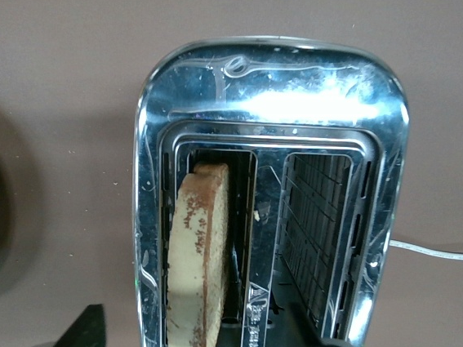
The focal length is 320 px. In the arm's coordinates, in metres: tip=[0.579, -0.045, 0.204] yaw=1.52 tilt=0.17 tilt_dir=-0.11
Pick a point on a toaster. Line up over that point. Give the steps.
Toaster: at (304, 117)
Where the gripper would land: (195, 309)
Gap right in the image ≈ 0.057 m
Gap up in the image ≈ 0.096 m
Image right, in the arm's axes = (cos(yaw), sin(yaw)) = (cos(1.52), sin(1.52)) = (0.051, 0.999)
Image up, in the arm's axes = (-sin(yaw), cos(yaw)) = (-0.999, 0.051)
Move = gap right · image right + gap up · image up = 0.057 · (0.051, 0.999) + 0.096 · (-0.999, 0.051) = (-0.093, 0.062) m
Target = tip + move = (0.579, -0.045) + (-0.093, 0.062) = (0.486, 0.017) m
Distance to move = √((-0.093)² + 0.062²) = 0.112 m
Lined up before the move (within 0.02 m)? 0.112 ≥ 0.02, so no
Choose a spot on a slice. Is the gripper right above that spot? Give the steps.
Slice: at (196, 281)
Where the gripper would land: (195, 309)
Gap right in the image ≈ 0.002 m
Gap up in the image ≈ 0.025 m
Image right, in the arm's axes = (cos(yaw), sin(yaw)) = (cos(1.52), sin(1.52)) = (0.051, 0.999)
Image up, in the arm's axes = (-sin(yaw), cos(yaw)) = (-0.999, 0.051)
Move = gap right · image right + gap up · image up = 0.002 · (0.051, 0.999) + 0.025 · (-0.999, 0.051) = (-0.025, 0.003) m
Target = tip + move = (0.579, -0.045) + (-0.025, 0.003) = (0.554, -0.042) m
Distance to move = √((-0.025)² + 0.003²) = 0.025 m
Lined up (within 0.02 m)? 0.025 ≥ 0.02, so no
